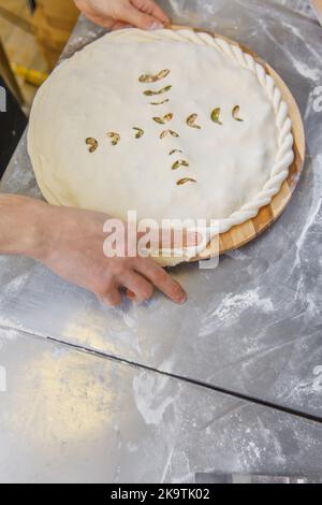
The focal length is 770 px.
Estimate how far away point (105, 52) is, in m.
1.060
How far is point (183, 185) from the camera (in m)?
0.955
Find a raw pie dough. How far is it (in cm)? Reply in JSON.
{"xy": [146, 158], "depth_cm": 97.7}
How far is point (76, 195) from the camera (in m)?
0.981
